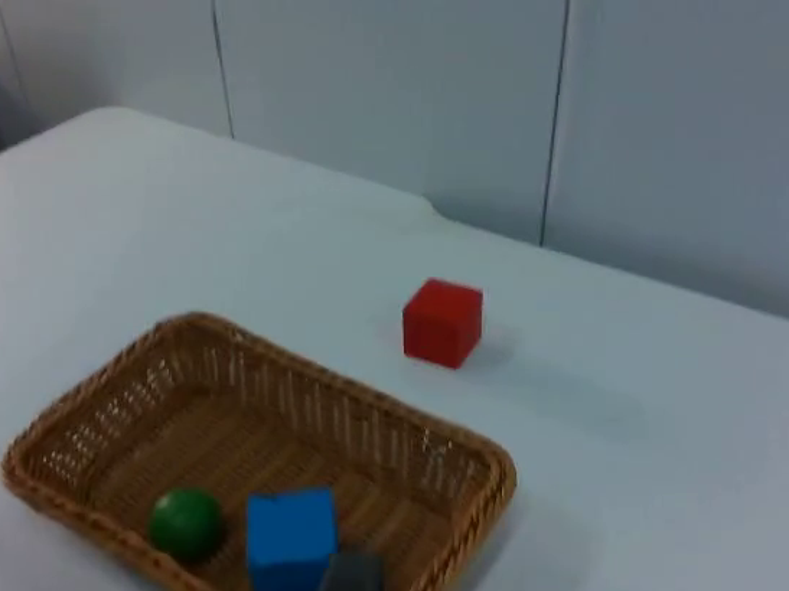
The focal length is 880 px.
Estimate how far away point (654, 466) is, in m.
0.606
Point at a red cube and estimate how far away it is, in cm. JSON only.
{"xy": [443, 317], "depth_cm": 67.2}
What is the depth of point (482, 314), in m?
0.751
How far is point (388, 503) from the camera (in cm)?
57.1
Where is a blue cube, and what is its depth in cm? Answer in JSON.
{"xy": [292, 534], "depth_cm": 48.9}
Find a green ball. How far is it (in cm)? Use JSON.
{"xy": [186, 522], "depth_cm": 52.7}
